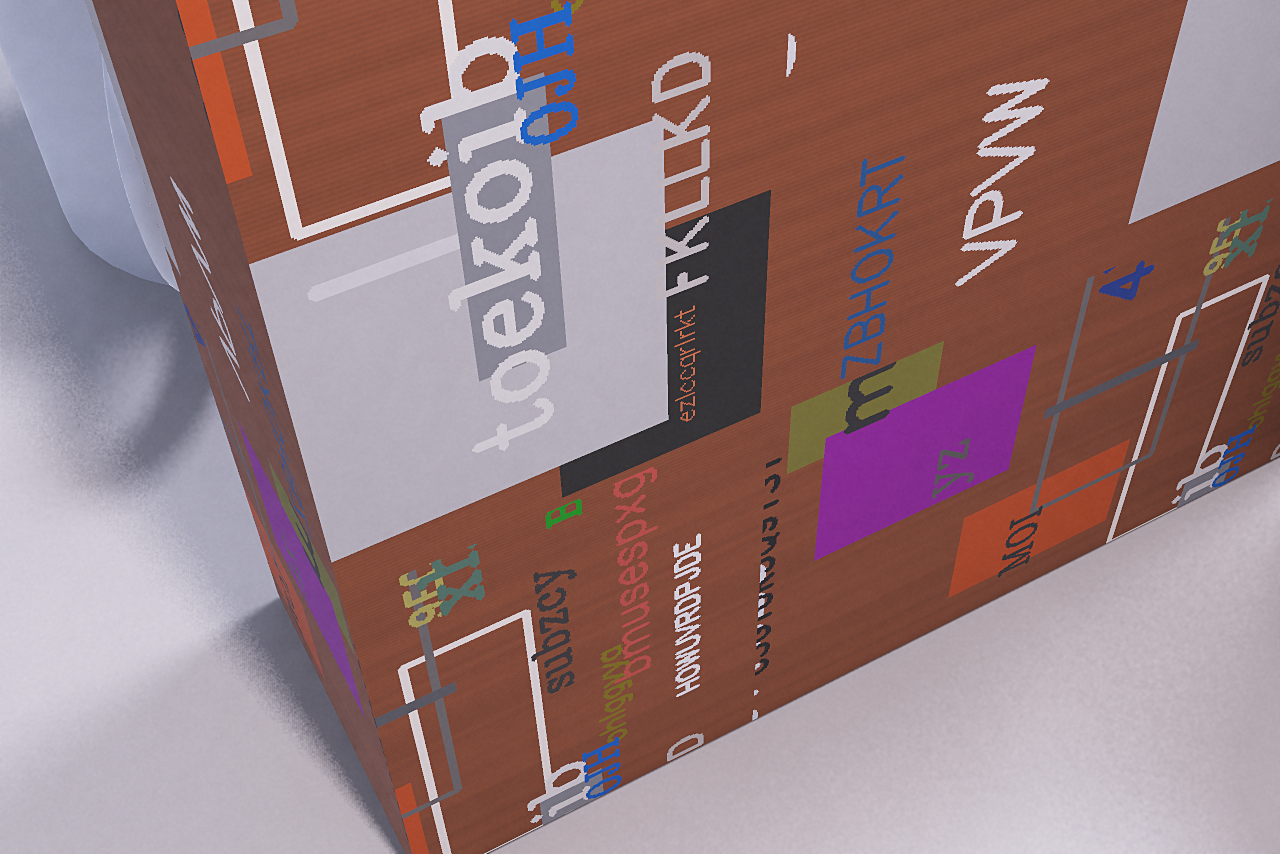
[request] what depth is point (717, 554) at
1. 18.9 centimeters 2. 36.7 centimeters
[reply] 1
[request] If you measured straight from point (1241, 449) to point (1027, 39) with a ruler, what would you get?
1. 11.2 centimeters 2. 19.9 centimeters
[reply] 1
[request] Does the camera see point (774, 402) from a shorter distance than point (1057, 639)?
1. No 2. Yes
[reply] 2
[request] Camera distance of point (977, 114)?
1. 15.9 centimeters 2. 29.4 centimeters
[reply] 1
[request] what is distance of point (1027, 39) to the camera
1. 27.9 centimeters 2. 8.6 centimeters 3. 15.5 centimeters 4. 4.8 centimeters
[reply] 3
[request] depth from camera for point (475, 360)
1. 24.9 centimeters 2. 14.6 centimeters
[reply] 2
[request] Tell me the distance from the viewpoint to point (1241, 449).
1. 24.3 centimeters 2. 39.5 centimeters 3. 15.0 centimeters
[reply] 1
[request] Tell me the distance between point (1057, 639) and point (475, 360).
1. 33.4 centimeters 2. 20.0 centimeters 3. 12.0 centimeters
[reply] 3
